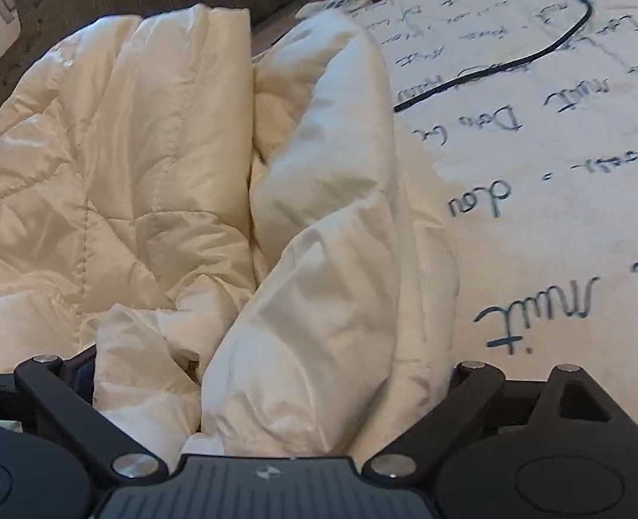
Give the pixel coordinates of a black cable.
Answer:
(530,58)

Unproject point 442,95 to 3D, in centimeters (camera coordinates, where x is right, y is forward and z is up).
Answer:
(8.5, 27.2, 10.7)

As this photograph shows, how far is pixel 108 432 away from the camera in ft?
0.21

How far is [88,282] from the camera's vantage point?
0.15m

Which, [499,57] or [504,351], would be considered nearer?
[504,351]

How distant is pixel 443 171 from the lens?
21.6 centimetres

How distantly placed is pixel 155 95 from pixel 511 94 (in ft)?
0.66

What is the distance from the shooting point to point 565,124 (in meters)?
0.20

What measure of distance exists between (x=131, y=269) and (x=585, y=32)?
1.069 feet

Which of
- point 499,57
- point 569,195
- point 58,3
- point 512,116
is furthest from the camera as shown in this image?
point 58,3

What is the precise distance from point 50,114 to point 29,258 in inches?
2.96

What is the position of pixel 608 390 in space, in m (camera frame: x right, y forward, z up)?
(0.090, 0.109, -0.041)

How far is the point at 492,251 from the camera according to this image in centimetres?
16.7

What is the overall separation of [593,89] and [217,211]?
0.22m

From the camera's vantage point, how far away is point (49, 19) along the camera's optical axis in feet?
2.56

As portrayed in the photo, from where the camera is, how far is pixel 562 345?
127mm

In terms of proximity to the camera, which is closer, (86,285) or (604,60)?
(86,285)

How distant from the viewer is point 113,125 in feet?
0.53
